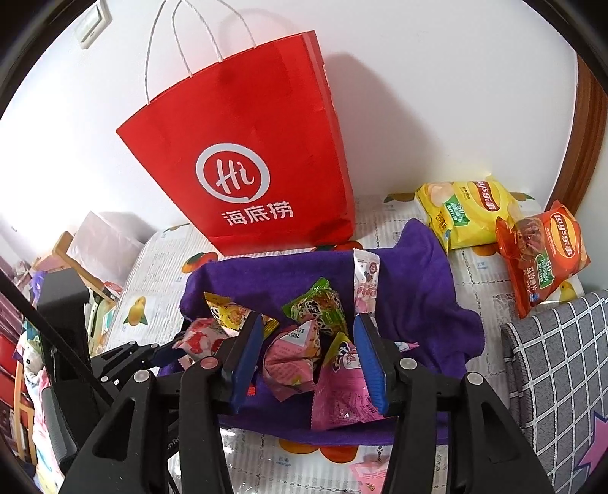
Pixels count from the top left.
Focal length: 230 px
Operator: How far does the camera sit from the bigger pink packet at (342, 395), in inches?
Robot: roughly 7.2 inches
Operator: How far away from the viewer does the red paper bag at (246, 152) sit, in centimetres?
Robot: roughly 20.4 centimetres
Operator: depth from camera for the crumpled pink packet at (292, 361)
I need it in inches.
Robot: roughly 7.6 inches
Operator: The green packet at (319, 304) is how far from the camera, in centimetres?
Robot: roughly 22.8 centimetres
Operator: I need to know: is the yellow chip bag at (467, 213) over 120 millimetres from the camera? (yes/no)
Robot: yes
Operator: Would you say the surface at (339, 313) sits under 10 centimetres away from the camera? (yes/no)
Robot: no
